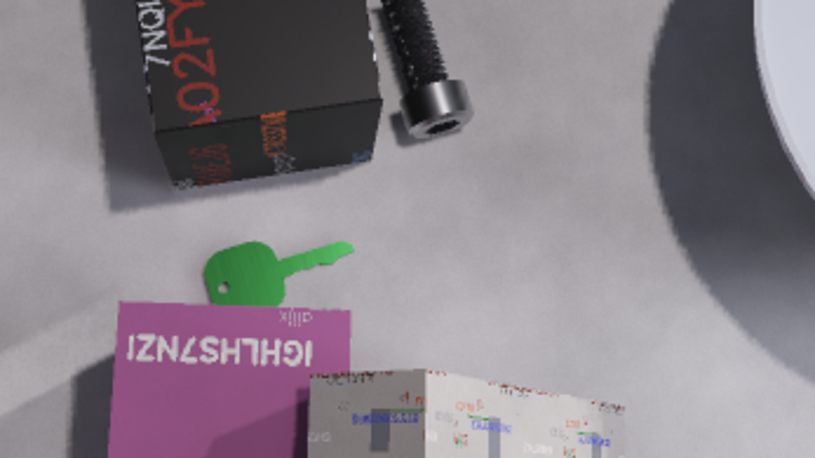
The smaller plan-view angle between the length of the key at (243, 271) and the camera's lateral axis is 18 degrees.
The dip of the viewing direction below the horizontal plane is 77 degrees.
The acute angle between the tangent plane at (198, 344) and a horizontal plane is 0 degrees.
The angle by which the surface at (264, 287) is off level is 0 degrees.
